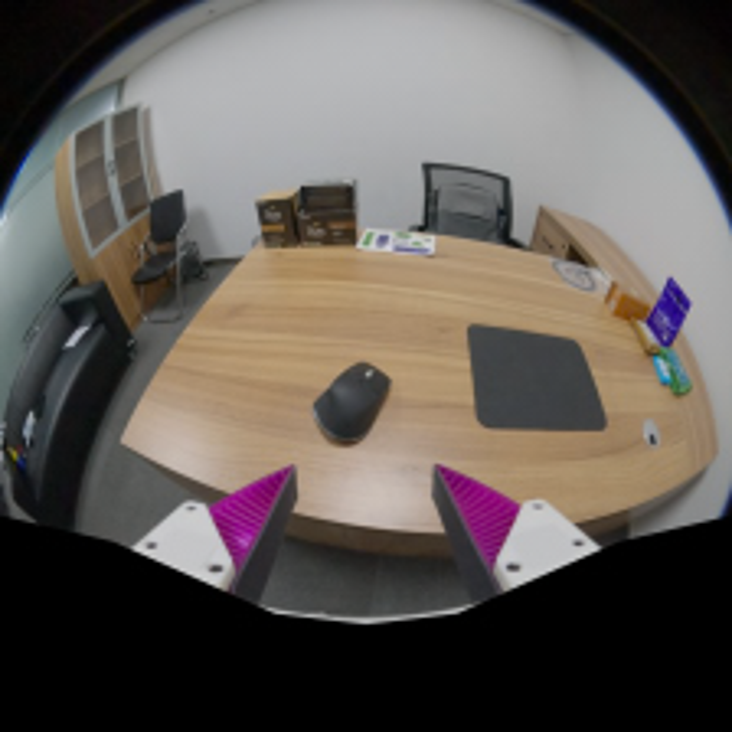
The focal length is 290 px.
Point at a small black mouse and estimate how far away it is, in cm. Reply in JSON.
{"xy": [348, 410], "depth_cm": 33.6}
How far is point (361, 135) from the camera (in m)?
1.32
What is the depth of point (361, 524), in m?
0.28
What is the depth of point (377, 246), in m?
0.69
